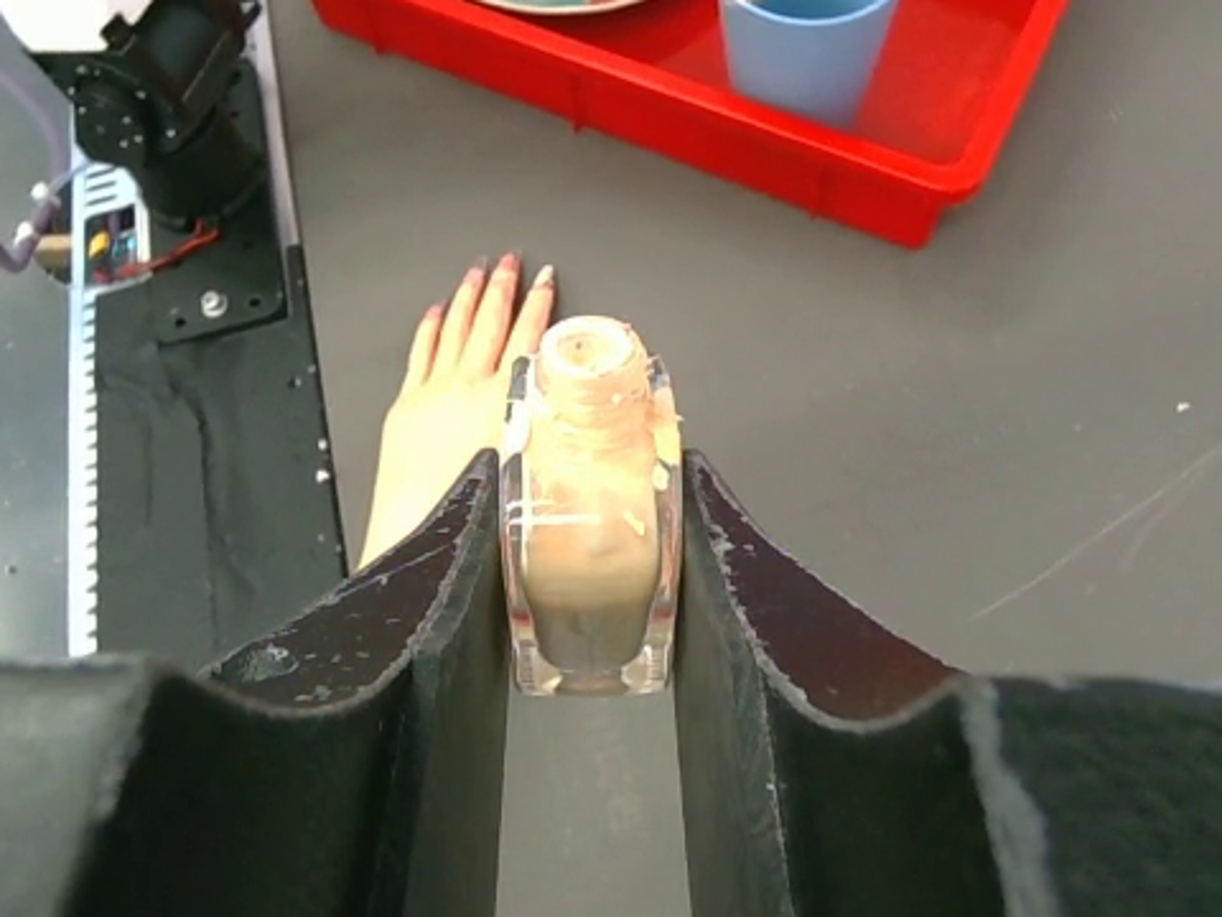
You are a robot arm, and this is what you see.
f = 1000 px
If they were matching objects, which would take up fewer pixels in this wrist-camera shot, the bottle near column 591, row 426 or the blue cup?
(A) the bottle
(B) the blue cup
B
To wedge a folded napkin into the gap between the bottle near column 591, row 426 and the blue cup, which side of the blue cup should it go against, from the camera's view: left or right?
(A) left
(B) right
A
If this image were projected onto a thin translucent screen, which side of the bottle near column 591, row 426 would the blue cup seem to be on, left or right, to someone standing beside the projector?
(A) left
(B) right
B
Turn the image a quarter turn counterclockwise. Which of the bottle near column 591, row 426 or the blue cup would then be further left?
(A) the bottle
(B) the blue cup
B
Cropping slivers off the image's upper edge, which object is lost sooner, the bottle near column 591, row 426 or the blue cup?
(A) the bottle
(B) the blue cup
B
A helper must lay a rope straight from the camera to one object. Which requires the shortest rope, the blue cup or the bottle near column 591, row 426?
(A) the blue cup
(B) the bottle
B
